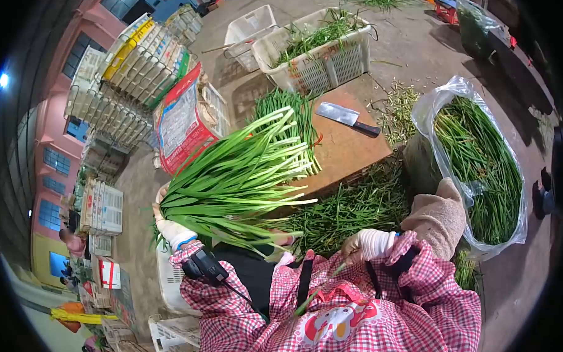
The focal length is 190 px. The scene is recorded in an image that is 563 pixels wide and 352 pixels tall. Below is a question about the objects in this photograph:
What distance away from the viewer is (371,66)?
3.332 ft

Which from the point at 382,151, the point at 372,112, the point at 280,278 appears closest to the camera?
the point at 280,278

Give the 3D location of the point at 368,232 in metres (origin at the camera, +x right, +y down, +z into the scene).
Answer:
(0.191, 0.126, 0.378)

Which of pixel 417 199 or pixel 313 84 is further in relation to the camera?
pixel 313 84

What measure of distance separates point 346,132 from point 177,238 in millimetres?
622

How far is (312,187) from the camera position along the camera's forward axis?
637 mm

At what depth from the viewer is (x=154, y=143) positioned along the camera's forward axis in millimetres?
1085

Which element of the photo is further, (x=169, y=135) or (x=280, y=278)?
(x=169, y=135)

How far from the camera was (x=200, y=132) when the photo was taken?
2.982 ft

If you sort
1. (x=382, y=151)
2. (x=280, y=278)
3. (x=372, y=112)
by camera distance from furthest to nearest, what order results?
(x=372, y=112)
(x=382, y=151)
(x=280, y=278)

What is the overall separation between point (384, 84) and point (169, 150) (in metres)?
1.361

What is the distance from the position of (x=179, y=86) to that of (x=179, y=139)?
2.128 feet

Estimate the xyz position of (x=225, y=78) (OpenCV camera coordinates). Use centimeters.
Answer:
(-54.9, -95.0, 163.6)

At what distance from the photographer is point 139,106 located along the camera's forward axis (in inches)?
51.43

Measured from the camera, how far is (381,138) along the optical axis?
23.04 inches

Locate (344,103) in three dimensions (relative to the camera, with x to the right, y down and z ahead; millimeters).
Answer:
(258, -293, 704)

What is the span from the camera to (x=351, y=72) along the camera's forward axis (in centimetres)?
100.6

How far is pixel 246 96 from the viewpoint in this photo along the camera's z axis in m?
1.463

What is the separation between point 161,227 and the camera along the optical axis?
32.3cm

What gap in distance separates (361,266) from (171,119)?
1221mm

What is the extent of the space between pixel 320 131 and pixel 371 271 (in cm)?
51.8

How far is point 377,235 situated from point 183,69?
5.871 ft
